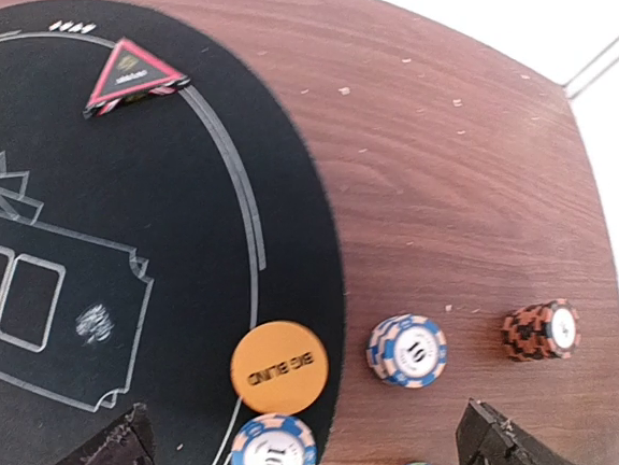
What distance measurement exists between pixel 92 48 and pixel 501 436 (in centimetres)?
31.2

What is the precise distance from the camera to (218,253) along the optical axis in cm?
19.1

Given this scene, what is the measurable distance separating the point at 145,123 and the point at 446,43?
0.309 metres

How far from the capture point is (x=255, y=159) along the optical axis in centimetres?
21.6

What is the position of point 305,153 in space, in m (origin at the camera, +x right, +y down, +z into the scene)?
(-0.002, -0.050, 0.228)

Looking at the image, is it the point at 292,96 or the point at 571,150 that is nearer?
the point at 292,96

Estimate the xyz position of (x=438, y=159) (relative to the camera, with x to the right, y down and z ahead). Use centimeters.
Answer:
(9.9, -5.5, 26.3)

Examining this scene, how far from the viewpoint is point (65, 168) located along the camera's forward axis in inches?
7.11

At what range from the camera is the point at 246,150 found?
217 millimetres

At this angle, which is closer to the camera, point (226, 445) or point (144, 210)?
point (226, 445)

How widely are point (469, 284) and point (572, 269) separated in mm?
137

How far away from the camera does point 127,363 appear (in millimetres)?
157

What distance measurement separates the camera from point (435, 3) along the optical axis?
35.0 cm

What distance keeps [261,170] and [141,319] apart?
10.9 centimetres

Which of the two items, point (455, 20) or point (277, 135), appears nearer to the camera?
point (277, 135)

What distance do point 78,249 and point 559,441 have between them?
36.1cm

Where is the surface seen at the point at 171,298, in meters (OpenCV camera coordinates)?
(-0.070, 0.034, 0.175)

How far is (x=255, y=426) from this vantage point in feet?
0.504

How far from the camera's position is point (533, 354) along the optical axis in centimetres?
20.0

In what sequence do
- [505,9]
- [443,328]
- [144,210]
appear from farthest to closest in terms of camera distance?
[505,9]
[443,328]
[144,210]

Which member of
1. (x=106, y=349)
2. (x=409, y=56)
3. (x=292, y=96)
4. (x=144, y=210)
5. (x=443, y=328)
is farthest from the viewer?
(x=409, y=56)

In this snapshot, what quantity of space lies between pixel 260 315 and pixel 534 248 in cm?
22.9

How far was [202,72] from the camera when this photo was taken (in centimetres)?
22.9
